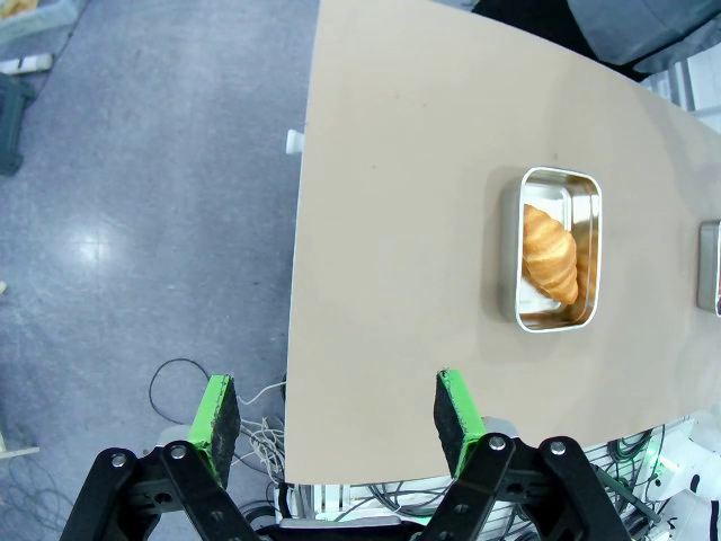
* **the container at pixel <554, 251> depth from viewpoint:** 426 mm.
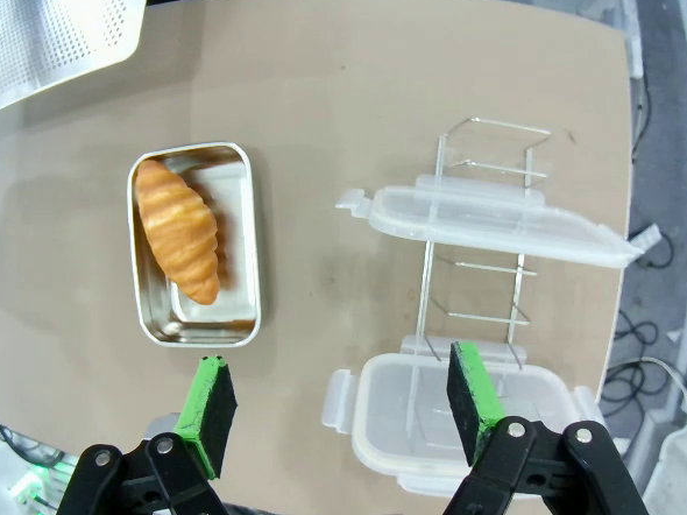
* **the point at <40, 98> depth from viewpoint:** 462 mm.
